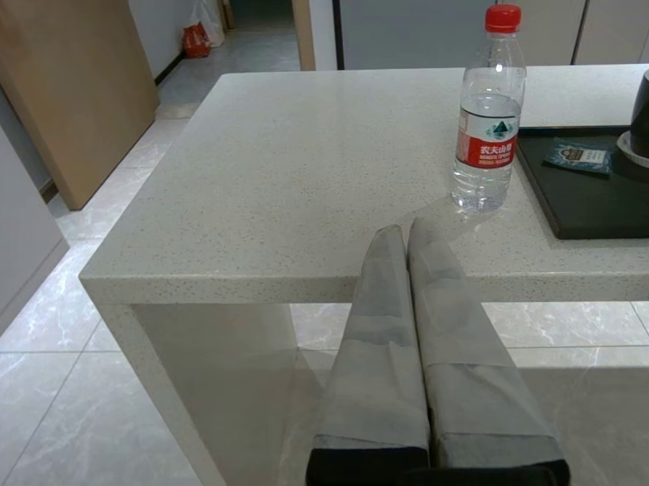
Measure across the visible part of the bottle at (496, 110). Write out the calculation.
Real size ≈ 6.1 cm
Opposite edges: (459, 105), (520, 114)
Apparent size = √((520 − 459)² + (114 − 105)²) = 62 px
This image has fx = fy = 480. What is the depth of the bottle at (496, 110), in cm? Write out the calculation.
Distance from the camera = focal length × real size ÷ apparent size = 480 × 6.1 ÷ 62 = 47.2 cm
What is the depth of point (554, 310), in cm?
156.6
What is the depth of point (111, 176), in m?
2.43
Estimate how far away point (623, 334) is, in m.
1.49
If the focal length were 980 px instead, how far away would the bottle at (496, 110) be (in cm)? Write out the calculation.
Distance from the camera = focal length × real size ÷ apparent size = 980 × 6.1 ÷ 62 = 96.4 cm
